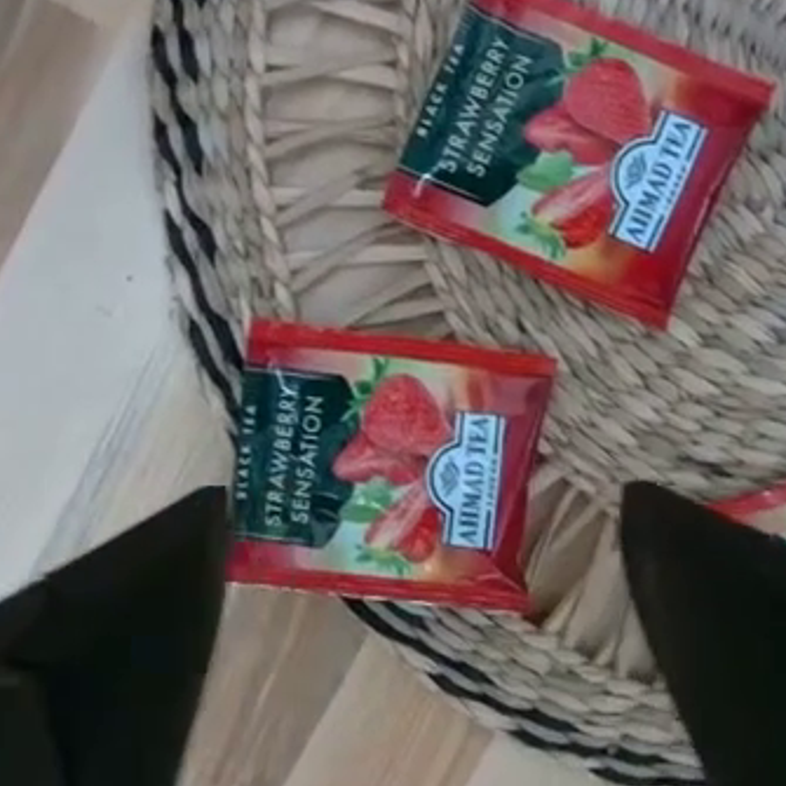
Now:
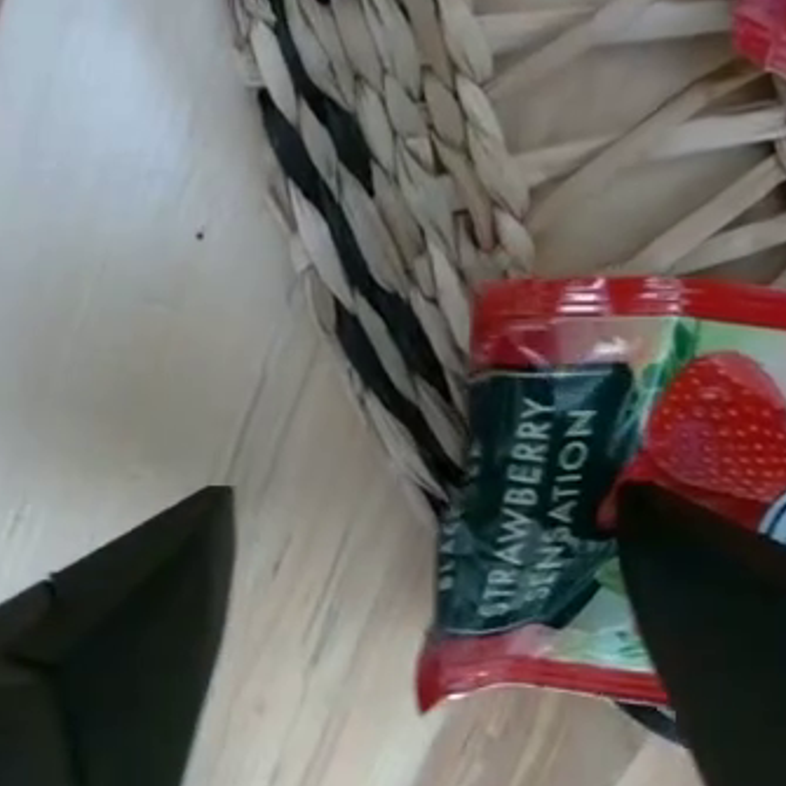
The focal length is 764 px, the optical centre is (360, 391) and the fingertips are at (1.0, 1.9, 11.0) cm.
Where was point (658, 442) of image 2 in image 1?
[368, 424]
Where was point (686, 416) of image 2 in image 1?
[383, 409]
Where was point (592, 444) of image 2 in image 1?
[323, 419]
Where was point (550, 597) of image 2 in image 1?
[309, 523]
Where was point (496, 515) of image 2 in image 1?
[269, 455]
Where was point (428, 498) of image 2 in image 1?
[229, 433]
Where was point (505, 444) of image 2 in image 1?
[273, 412]
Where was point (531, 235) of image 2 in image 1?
[290, 294]
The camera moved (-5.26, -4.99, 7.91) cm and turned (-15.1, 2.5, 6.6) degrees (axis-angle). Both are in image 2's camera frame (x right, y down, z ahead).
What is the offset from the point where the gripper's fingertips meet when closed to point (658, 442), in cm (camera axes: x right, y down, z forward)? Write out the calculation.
In image 1: (368, 424)
Lens distortion: small
Without the rotation = (368, 424) rotated by (15.1, -2.5, -6.6) degrees = (326, 221)
Disparity in x = 326 - 658 = -332 px
Pixels from centre = 326 - 360 = -34 px
Depth = (focal length × move right - pixels from centre × move ahead) / disparity = (764 × (-5.26) - (-34) × 7.91) / (-332) = (-4018.64 - (-268.94)) / (-332) = -3749.7 / (-332) = 11.3 cm
Right of the camera = (x - centre x) × depth / focal length = (658 - 360) × 11.3 / 764 = 4.4 cm
Down from the camera = (y - centre y) × depth / focal length = (442 - 391) × 11.3 / 764 = 0.8 cm
Offset = (right, down, depth) - fingertips = (4.4, 0.8, 11.3) - (1.0, 1.9, 11.0) = (3.4, -1.1, 0.3) cm
If I closed now, would that point be between the fingertips? maybe
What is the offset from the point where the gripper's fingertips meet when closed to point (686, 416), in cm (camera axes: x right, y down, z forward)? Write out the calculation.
In image 1: (383, 409)
Lens distortion: small
Without the rotation = (383, 409) rotated by (15.1, -2.5, -6.6) degrees = (340, 204)
Disparity in x = 340 - 686 = -346 px
Pixels from centre = 340 - 360 = -20 px
Depth = (focal length × move right - pixels from centre × move ahead) / disparity = (764 × (-5.26) - (-20) × 7.91) / (-346) = (-4018.64 - (-158.2)) / (-346) = -3860.44 / (-346) = 11.2 cm
Right of the camera = (x - centre x) × depth / focal length = (686 - 360) × 11.2 / 764 = 4.8 cm
Down from the camera = (y - centre y) × depth / focal length = (416 - 391) × 11.2 / 764 = 0.4 cm
Offset = (right, down, depth) - fingertips = (4.8, 0.4, 11.2) - (1.0, 1.9, 11.0) = (3.8, -1.5, 0.2) cm
If I closed now, would that point be between the fingertips? maybe
